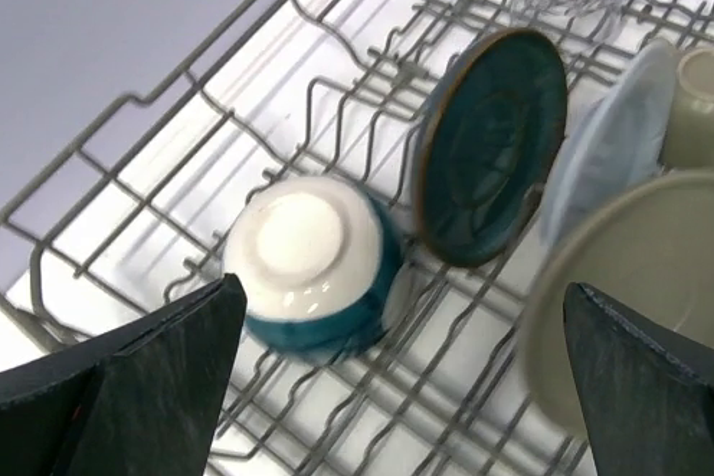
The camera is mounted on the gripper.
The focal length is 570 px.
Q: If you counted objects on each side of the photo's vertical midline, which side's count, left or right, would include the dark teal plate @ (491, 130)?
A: Right.
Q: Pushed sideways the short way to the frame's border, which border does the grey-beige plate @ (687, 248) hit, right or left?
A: Right.
